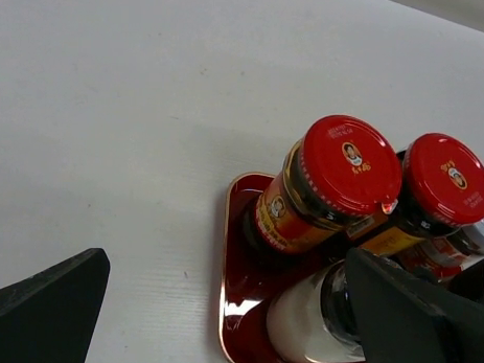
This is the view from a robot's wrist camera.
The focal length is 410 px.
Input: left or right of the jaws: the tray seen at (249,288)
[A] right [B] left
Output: A
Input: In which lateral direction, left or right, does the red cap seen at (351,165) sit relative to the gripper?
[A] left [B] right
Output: B
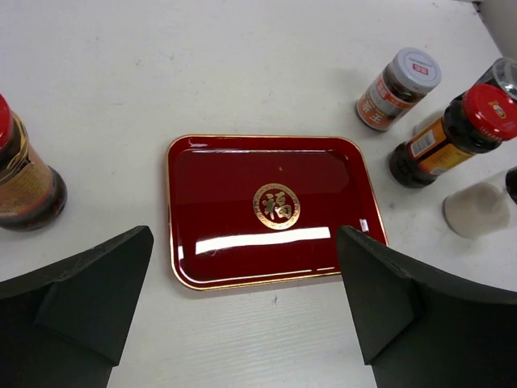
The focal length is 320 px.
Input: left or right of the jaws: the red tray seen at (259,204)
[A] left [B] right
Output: B
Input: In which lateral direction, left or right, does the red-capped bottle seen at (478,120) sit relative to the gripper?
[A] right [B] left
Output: A
